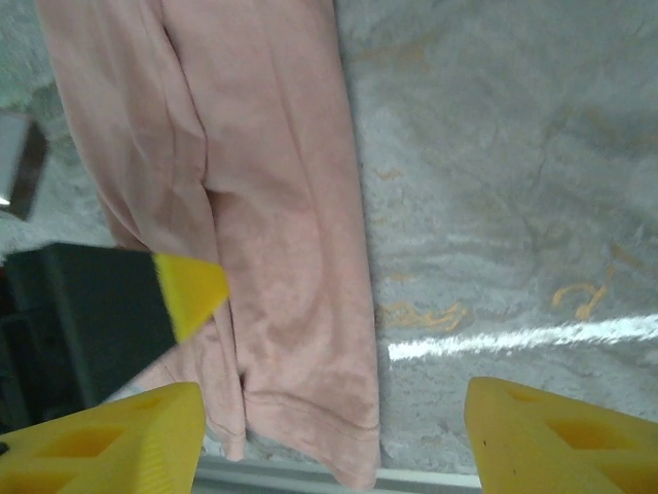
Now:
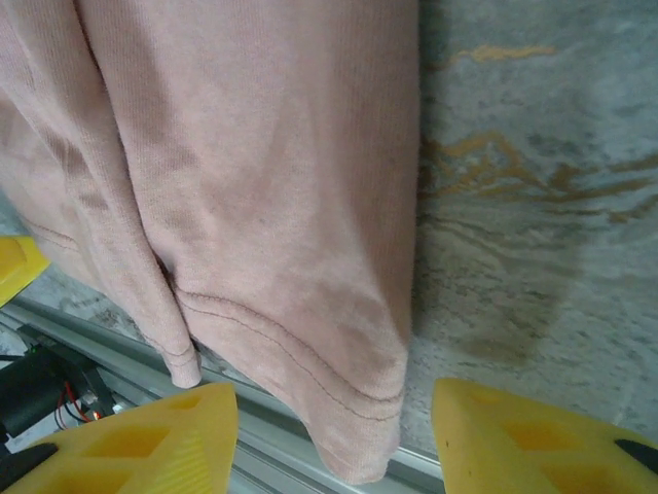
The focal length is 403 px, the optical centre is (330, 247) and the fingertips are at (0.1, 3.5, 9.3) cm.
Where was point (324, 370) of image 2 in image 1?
[337, 420]
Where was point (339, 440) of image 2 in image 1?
[349, 460]
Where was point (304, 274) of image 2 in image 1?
[325, 369]
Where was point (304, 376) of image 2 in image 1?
[326, 428]
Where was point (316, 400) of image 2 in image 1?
[334, 441]
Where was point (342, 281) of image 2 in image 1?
[345, 370]
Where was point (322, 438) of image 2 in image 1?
[339, 463]
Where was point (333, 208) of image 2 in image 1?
[341, 334]
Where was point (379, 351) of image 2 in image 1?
[366, 402]
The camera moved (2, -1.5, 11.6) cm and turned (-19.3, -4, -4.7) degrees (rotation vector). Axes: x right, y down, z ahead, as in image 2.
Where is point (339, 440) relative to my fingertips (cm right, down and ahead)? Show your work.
Same point in image 1: (349, 460)
Lens distortion: small
With the camera's turn undone = (349, 460) rotated by (19.3, 4, 4.7) degrees = (363, 310)
Parallax in y = 310 - 440 = -130 px
Pixels from centre = 310 - 247 = 63 px
Depth = (focal length * move down - pixels from centre * move ahead) / parallax = (403 * (-1.5) - 63 * 11.6) / (-130) = (-604.5 - 730.8) / (-130) = -1335.3 / (-130) = 10.3 cm
Right of the camera = (x - centre x) * depth / focal length = (339 - 330) * 10.3 / 403 = 0.2 cm
Down from the camera = (y - centre y) * depth / focal length = (440 - 247) * 10.3 / 403 = 4.9 cm
From the fingertips = (right, down, depth) - fingertips = (0.2, 4.9, 10.3) - (0.1, 3.5, 9.3) = (0.1, 1.4, 1.0) cm
Would the fingertips close on that exact spot? maybe
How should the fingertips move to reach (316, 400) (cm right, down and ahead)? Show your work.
Same point in image 1: (334, 441)
Lens distortion: small
With the camera's turn undone = (334, 441) rotated by (19.3, 4, 4.7) degrees = (352, 293)
Parallax in y = 293 - 400 = -107 px
Pixels from centre = 293 - 247 = 46 px
Depth = (focal length * move down - pixels from centre * move ahead) / parallax = (403 * (-1.5) - 46 * 11.6) / (-107) = (-604.5 - 533.6) / (-107) = -1138.1 / (-107) = 10.6 cm
Right of the camera = (x - centre x) * depth / focal length = (316 - 330) * 10.6 / 403 = -0.4 cm
Down from the camera = (y - centre y) * depth / focal length = (400 - 247) * 10.6 / 403 = 4.0 cm
From the fingertips = (right, down, depth) - fingertips = (-0.4, 4.0, 10.6) - (0.1, 3.5, 9.3) = (-0.5, 0.5, 1.3) cm
Would the fingertips close on that exact spot? maybe
